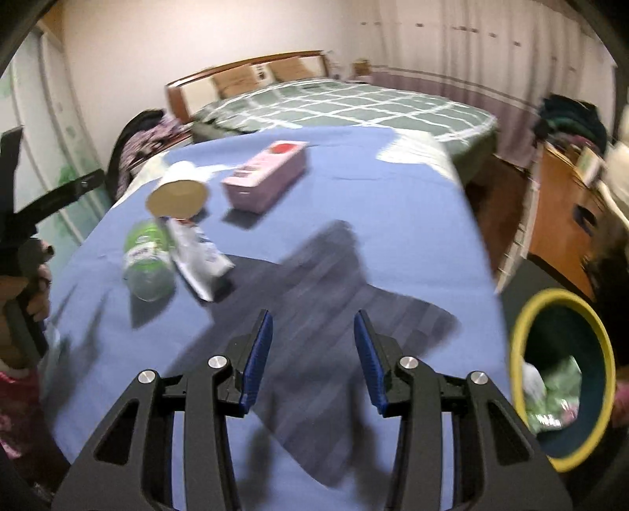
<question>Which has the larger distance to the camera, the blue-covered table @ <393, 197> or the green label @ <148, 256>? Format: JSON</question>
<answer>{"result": "blue-covered table"}</answer>
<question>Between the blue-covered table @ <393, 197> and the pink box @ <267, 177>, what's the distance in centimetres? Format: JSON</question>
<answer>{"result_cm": 14}</answer>
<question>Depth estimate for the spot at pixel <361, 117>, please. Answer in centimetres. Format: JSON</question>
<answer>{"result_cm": 109}</answer>
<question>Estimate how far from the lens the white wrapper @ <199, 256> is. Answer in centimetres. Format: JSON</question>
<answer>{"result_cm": 21}</answer>
